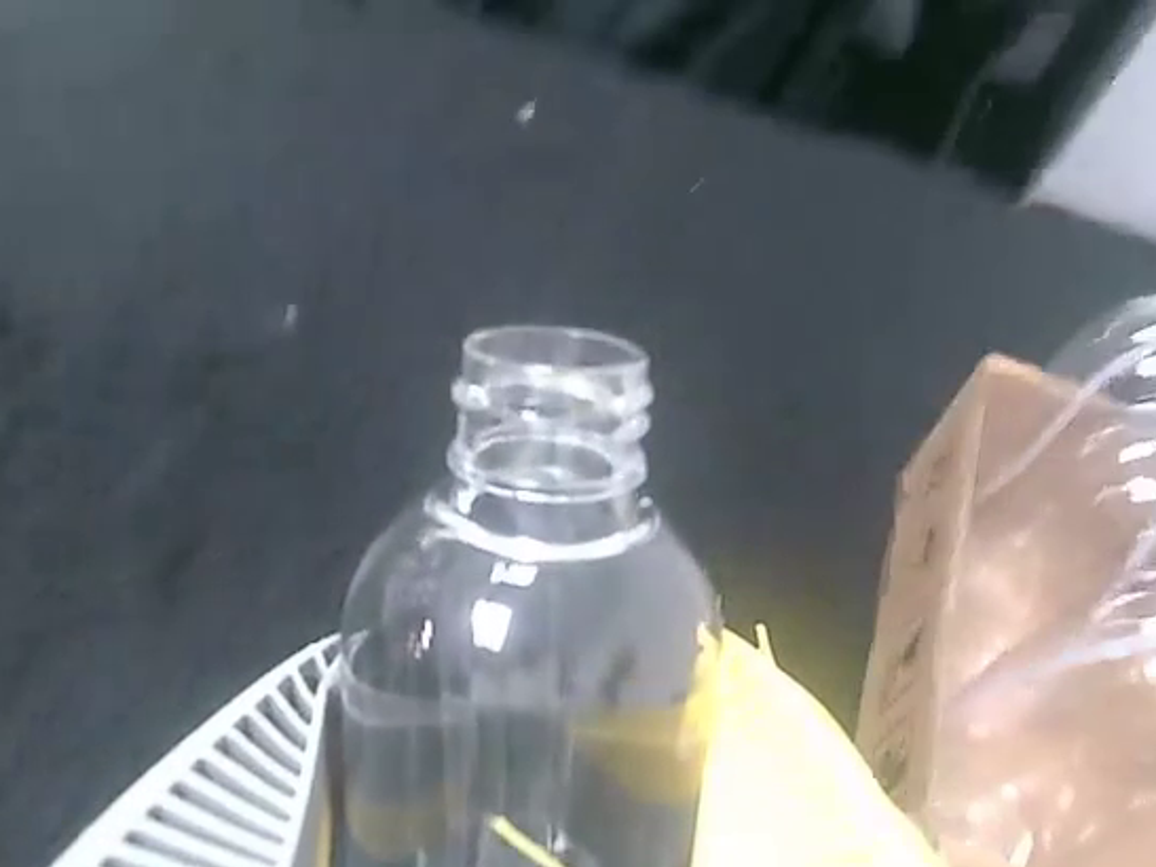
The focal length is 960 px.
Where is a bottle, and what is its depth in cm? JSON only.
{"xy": [527, 614], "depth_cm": 9.5}
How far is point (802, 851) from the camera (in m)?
0.09
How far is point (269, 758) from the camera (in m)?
0.10
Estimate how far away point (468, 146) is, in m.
0.40
